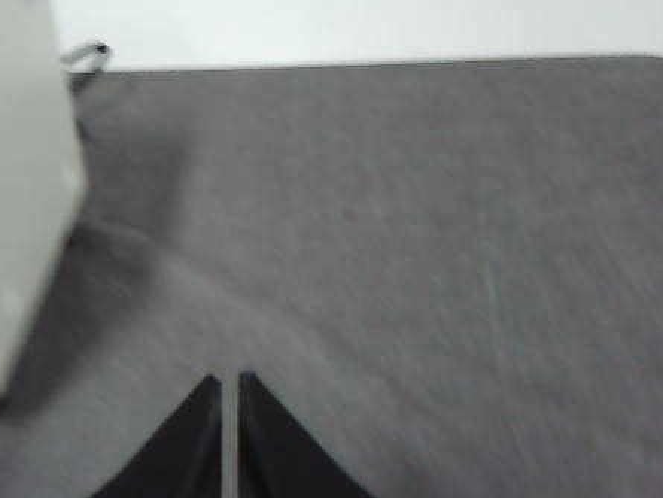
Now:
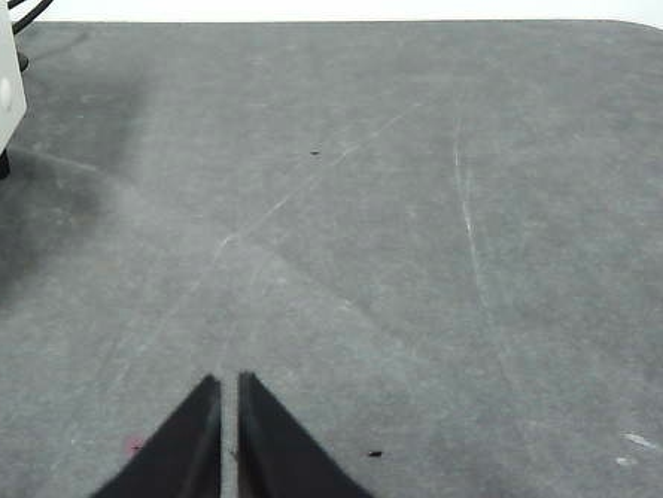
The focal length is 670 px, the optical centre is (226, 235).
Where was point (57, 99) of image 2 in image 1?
[109, 160]
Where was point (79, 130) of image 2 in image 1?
[131, 194]
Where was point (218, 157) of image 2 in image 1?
[257, 221]
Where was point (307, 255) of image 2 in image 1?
[339, 326]
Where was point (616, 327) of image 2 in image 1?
[623, 401]
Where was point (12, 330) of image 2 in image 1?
[80, 403]
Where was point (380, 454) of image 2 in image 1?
out of view
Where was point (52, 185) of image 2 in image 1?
[109, 255]
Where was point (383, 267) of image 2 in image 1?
[409, 338]
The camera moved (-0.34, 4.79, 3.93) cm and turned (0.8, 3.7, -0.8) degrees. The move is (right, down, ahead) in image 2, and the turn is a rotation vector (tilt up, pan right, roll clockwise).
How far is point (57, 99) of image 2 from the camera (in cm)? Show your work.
Same point in image 1: (109, 160)
Lens distortion: small
Without the rotation = (109, 160) rotated by (-0.8, -3.7, 0.8) degrees = (65, 167)
Parallax in y = 167 - 99 = 68 px
Pixels from centre = 167 - 235 = -68 px
Depth = (focal length * move down - pixels from centre * move ahead) / parallax = (670 * 4.79 - (-68) * 3.93) / 68 = (3209.3 - (-267.24)) / 68 = 3476.54 / 68 = 51.1 cm
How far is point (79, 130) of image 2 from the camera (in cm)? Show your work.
Same point in image 1: (131, 194)
Lens distortion: small
Without the rotation = (131, 194) rotated by (-0.8, -3.7, 0.8) degrees = (87, 201)
Parallax in y = 201 - 130 = 71 px
Pixels from centre = 201 - 235 = -34 px
Depth = (focal length * move down - pixels from centre * move ahead) / parallax = (670 * 4.79 - (-34) * 3.93) / 71 = (3209.3 - (-133.62)) / 71 = 3342.92 / 71 = 47.1 cm
